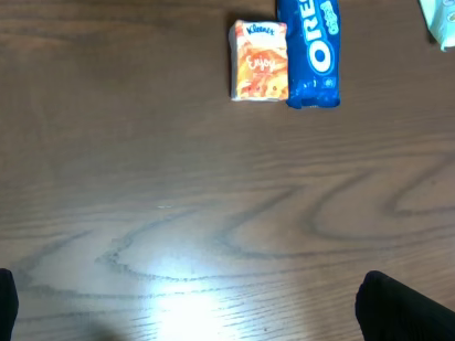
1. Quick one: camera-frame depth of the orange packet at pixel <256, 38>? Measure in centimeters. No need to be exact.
34 cm
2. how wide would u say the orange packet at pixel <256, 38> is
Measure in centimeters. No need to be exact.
5 cm
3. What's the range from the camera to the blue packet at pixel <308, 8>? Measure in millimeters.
339 mm
